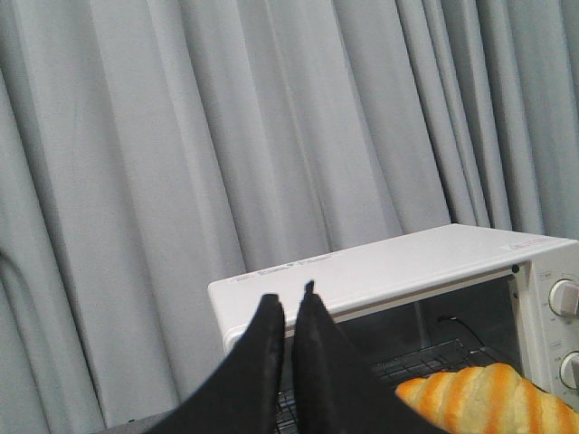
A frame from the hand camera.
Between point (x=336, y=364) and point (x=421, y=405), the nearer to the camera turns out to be point (x=336, y=364).
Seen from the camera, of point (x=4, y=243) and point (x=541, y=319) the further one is point (x=4, y=243).
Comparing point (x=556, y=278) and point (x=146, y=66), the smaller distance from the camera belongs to point (x=556, y=278).
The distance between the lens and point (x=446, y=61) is 80 cm.
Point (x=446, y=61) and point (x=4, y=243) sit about 76 cm from each other.
